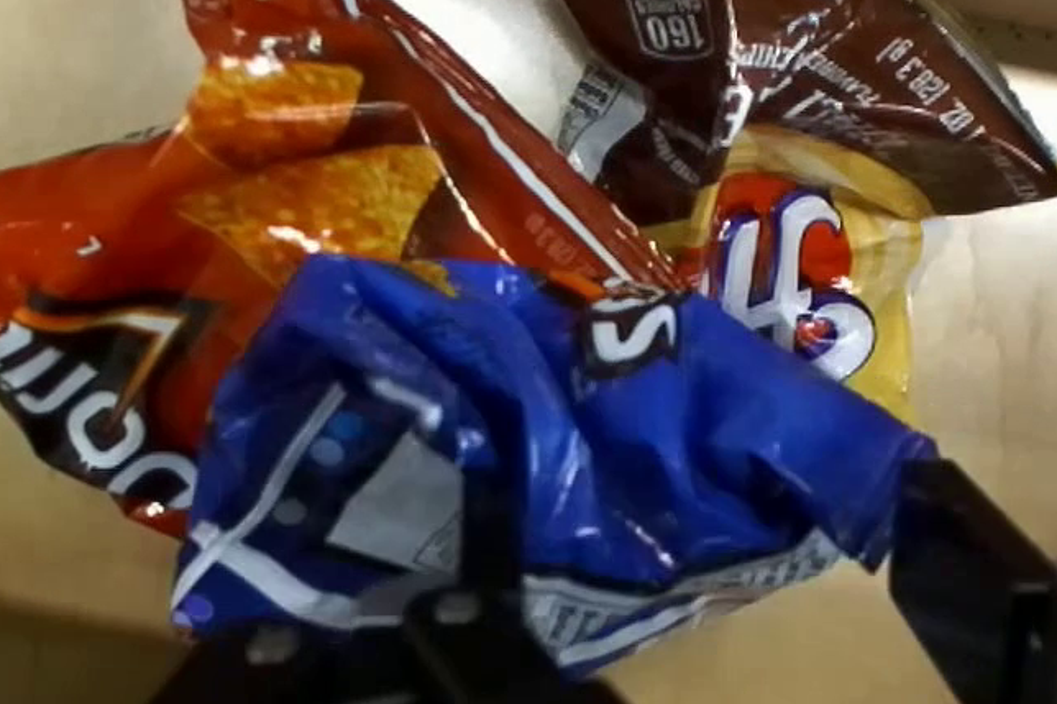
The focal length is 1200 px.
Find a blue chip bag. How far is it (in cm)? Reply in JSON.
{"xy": [440, 383], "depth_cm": 17.0}
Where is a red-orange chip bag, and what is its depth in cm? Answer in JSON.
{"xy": [97, 260], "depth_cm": 21.9}
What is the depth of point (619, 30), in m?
0.243
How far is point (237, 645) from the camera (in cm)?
11.6
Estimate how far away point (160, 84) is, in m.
0.286
